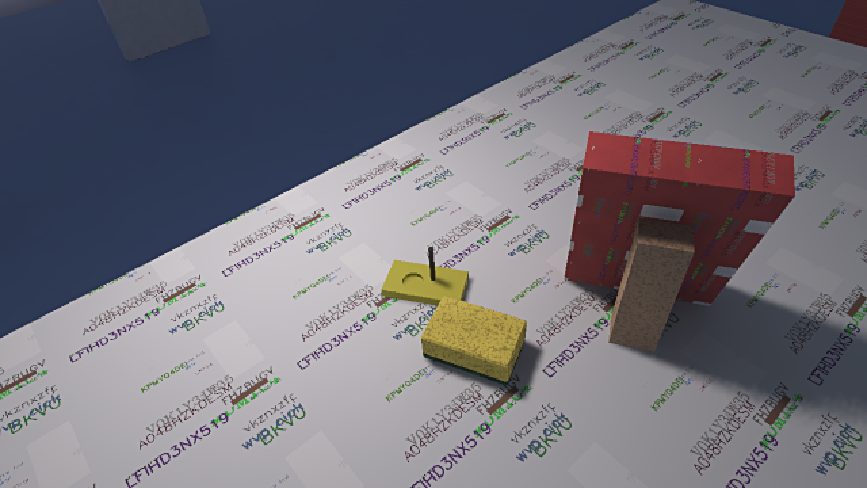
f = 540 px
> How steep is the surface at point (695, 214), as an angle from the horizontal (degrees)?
73°
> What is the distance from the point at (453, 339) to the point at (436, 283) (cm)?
10.0 cm
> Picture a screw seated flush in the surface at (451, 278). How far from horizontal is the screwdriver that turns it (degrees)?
90°
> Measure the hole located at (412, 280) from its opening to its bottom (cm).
0.5 cm
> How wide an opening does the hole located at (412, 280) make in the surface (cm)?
2.5 cm
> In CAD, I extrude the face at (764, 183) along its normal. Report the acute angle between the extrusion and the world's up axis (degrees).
17°
